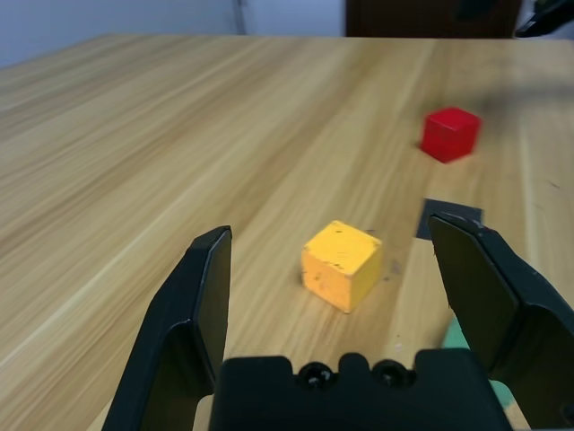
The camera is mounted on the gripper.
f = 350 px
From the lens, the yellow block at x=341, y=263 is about 21.9 centimetres away.
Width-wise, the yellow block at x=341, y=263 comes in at 5.6 centimetres.
